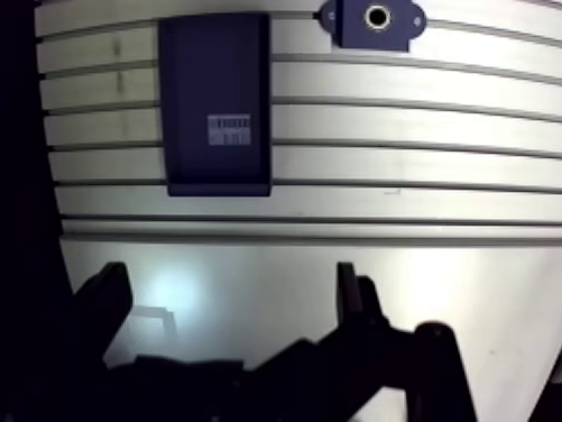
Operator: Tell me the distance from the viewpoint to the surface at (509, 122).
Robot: 47.6 centimetres.
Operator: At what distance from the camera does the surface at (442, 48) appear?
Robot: 45.0 centimetres.
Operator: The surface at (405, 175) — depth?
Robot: 51.2 centimetres.
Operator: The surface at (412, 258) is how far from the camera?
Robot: 54.5 centimetres.
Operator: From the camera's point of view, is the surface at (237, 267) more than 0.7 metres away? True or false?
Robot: False.
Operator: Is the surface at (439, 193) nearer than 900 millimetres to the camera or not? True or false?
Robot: True.
